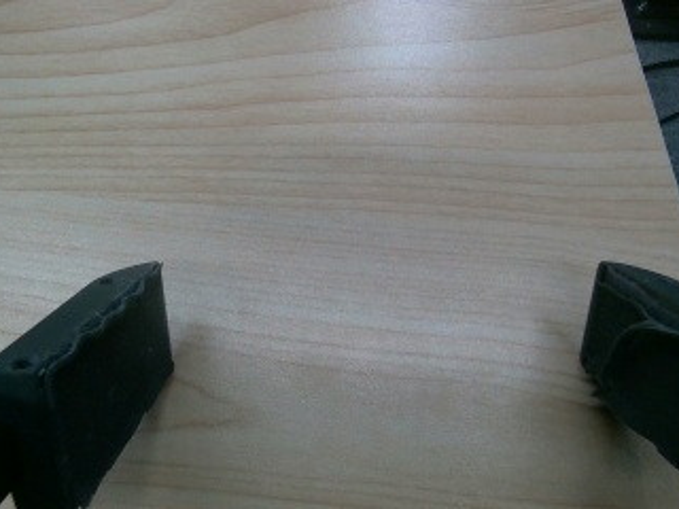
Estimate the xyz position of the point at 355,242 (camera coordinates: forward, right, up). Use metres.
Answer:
(0.112, 0.004, 0.003)

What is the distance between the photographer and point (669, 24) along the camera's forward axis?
1227 millimetres

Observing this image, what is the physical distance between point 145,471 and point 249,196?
0.066 meters

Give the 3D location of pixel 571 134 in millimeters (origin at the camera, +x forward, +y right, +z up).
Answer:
(128, 65, 33)

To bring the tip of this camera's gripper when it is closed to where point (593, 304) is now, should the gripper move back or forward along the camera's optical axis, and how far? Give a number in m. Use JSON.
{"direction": "back", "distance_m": 0.030}

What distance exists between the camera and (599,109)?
132 millimetres

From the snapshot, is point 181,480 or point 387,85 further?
point 387,85

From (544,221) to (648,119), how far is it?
4.9cm

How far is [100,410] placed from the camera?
0.066 m

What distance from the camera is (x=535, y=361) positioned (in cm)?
9.9

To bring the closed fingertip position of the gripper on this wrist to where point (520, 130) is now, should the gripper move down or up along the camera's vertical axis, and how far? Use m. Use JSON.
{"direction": "up", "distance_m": 0.041}

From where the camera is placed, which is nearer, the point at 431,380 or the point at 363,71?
the point at 431,380

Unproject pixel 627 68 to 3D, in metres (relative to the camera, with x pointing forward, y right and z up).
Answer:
(0.139, 0.087, 0.056)

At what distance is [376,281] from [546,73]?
87 mm

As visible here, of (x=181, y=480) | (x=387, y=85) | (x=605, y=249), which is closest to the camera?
(x=181, y=480)

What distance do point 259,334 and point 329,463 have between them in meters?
0.031

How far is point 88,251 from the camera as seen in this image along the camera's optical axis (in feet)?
0.365

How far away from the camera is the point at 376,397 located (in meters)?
0.096

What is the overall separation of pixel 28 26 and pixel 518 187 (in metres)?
0.162

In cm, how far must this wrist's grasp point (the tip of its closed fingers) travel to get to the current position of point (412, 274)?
1.0

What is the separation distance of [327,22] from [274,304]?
0.099m

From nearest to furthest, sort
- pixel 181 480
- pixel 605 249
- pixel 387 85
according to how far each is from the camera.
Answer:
1. pixel 181 480
2. pixel 605 249
3. pixel 387 85

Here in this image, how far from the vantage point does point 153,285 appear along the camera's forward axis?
0.080 metres

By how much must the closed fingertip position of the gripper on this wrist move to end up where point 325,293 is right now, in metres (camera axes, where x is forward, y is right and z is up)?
(-0.006, -0.011, -0.003)

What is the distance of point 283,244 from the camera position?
112mm

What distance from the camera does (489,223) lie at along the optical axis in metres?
0.115

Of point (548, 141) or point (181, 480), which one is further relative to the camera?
point (548, 141)
